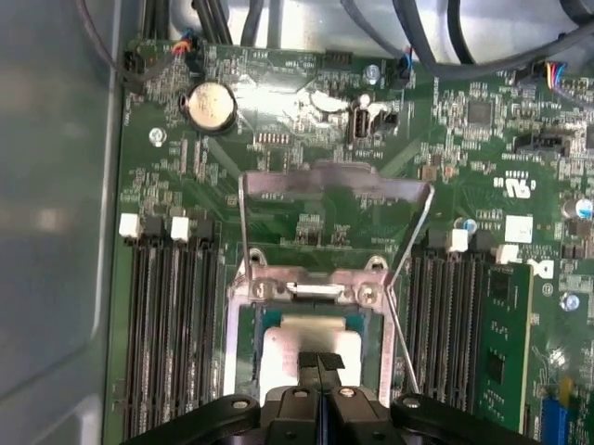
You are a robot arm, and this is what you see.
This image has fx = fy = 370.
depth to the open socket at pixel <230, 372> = 16.6 centimetres
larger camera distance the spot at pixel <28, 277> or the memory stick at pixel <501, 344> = The memory stick at pixel <501, 344>
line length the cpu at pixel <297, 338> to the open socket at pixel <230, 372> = 3.6 centimetres
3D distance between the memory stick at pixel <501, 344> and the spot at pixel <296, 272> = 9.1 centimetres
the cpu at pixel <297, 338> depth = 15.6 centimetres
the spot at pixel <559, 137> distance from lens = 16.2 centimetres
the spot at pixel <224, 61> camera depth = 16.8 centimetres
